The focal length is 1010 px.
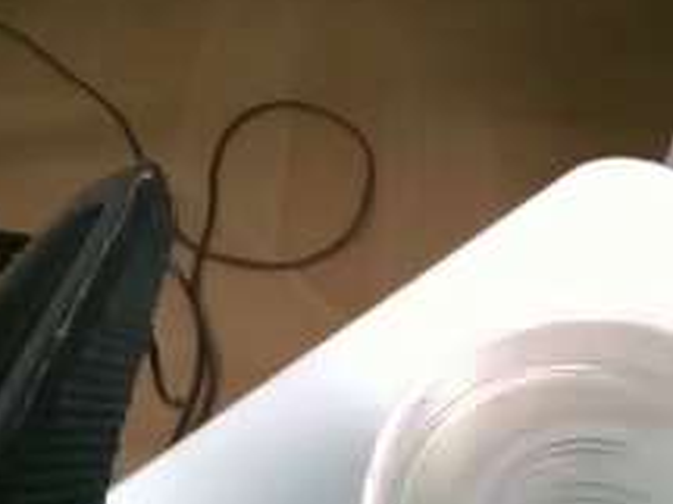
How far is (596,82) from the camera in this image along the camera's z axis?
157.2cm

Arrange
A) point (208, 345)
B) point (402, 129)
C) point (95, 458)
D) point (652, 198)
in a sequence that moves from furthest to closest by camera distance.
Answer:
point (402, 129), point (208, 345), point (652, 198), point (95, 458)

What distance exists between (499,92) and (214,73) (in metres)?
0.44

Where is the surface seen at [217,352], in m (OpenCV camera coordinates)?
(-0.135, 0.117, 1.217)

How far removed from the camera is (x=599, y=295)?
28.5cm

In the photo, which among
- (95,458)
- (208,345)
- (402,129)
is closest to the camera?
(95,458)

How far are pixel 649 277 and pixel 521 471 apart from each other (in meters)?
0.16

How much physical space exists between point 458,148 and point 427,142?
0.152 feet

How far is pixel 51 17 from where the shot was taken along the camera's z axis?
1.67 metres

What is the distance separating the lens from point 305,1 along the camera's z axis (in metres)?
1.71

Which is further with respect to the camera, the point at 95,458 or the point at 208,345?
the point at 208,345

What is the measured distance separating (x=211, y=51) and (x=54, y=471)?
61.58 inches

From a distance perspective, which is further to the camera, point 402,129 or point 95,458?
point 402,129

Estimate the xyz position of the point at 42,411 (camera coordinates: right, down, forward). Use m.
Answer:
(-0.024, 0.013, 0.089)

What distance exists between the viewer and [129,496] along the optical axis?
9.54 inches

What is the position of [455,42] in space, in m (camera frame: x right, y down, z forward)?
(0.198, -0.343, 1.638)

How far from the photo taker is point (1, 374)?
91mm

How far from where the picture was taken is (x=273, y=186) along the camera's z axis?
1.41m

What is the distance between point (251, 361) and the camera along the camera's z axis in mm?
1208

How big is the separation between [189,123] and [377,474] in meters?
1.39

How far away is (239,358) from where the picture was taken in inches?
47.73

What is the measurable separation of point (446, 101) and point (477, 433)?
4.648 feet

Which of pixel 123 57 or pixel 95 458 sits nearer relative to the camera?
pixel 95 458
